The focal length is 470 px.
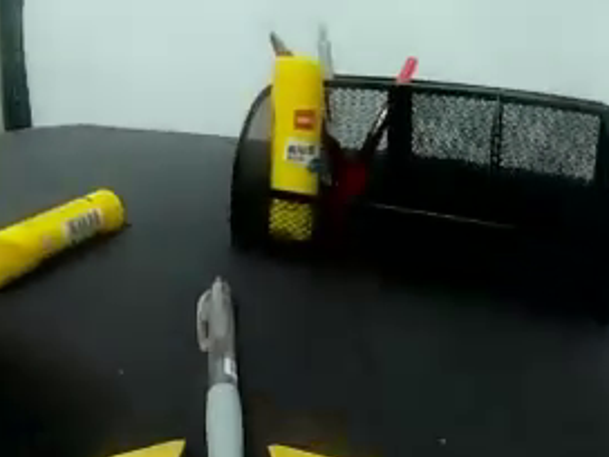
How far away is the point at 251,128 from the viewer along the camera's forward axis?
0.941 feet

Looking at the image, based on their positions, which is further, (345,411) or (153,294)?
(153,294)

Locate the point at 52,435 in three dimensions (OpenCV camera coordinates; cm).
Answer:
(-8.1, 6.9, 12.9)

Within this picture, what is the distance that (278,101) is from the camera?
0.884 ft

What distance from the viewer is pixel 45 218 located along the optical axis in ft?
0.828

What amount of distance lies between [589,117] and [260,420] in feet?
0.807

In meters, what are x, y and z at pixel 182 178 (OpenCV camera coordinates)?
(-0.118, -0.049, 0.448)

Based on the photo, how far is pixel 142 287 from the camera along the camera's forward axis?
0.767 feet

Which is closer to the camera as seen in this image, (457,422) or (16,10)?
(457,422)

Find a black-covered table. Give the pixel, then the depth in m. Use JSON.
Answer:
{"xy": [598, 366], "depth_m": 0.172}

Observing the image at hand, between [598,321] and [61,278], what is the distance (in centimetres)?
29.0

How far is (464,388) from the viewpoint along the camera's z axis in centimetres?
16.5

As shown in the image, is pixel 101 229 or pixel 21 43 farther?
pixel 21 43

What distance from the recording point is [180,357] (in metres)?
0.179

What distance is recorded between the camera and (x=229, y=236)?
305 mm

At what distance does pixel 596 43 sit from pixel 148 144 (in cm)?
59.7

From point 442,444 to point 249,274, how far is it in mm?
145

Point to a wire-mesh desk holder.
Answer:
(464, 175)

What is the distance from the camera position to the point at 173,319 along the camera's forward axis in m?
0.207
